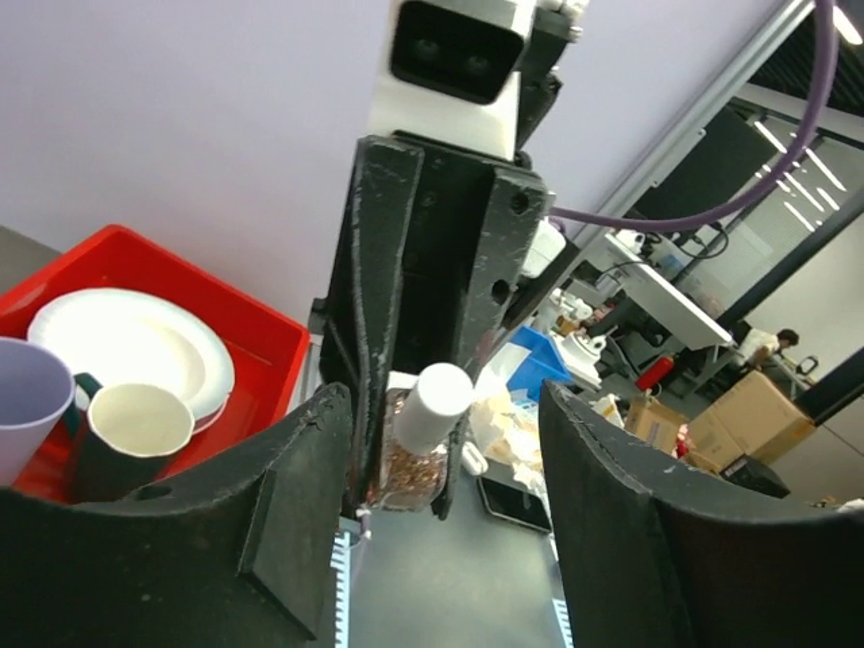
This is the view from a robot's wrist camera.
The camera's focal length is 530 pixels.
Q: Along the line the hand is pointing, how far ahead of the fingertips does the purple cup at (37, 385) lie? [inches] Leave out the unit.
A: 5.8
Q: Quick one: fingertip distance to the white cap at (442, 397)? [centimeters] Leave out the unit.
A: 0.6
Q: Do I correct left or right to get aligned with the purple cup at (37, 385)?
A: left
